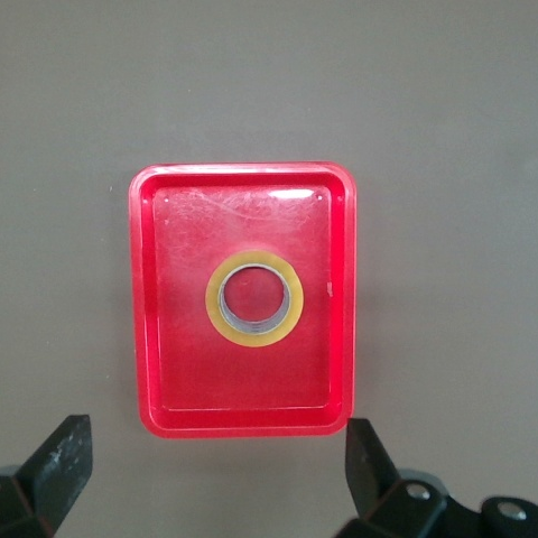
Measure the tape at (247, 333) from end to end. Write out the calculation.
Real size ≈ 11.3 cm
Opposite edges: (205, 298), (303, 298)
Apparent size = 303 - 205 = 98 px
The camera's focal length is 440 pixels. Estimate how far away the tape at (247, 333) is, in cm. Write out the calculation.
Distance from the camera = focal length · real size / apparent size = 440 · 11.3 / 98 = 50.7 cm
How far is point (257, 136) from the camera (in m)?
0.52
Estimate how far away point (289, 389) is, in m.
0.56
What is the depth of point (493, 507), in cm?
9.9
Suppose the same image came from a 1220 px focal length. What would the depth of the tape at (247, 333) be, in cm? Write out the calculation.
Distance from the camera = focal length · real size / apparent size = 1220 · 11.3 / 98 = 140.7 cm
